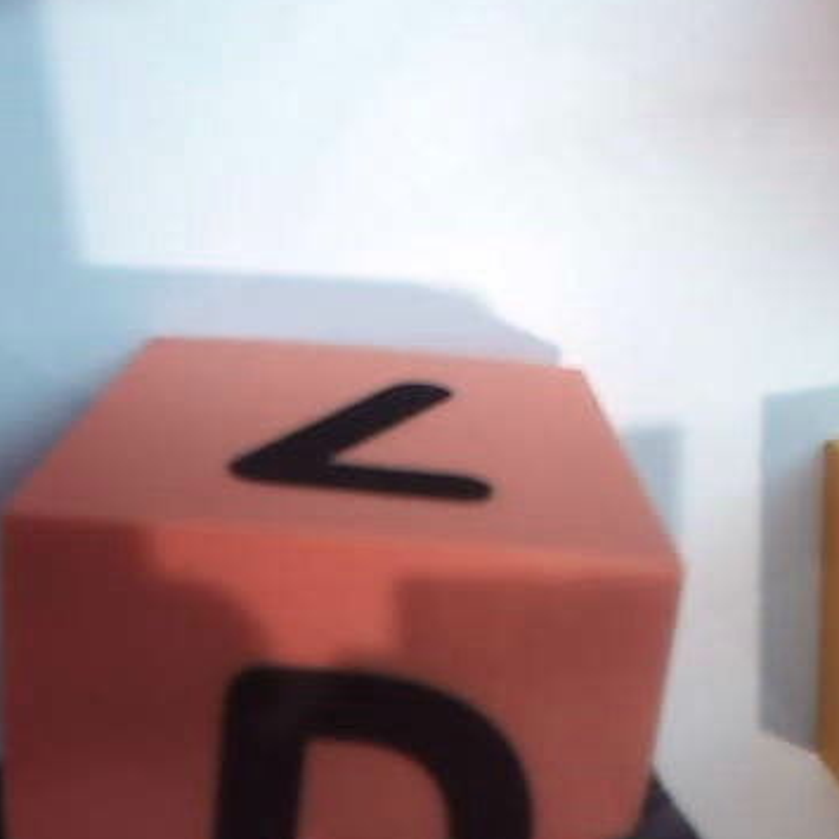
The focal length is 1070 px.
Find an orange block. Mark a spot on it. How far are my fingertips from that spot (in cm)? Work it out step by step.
Where the fingertips would meet: pixel (326, 758), depth ≈ 9.5 cm
Orange block: pixel (341, 599), depth ≈ 7.4 cm
Ahead = object depth - fingertip depth = 7.4 - 9.5 = -2.1 cm
Right of the fingertips ≈ 0.3 cm
Down from the fingertips ≈ -1.9 cm
Straight-line distance = √(ahead² + right² + down²) = √((-2.1)² + 0.3² + (-1.9)²) = 2.8 cm
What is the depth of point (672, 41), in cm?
12.1
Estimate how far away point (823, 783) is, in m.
0.157
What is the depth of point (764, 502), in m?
0.141
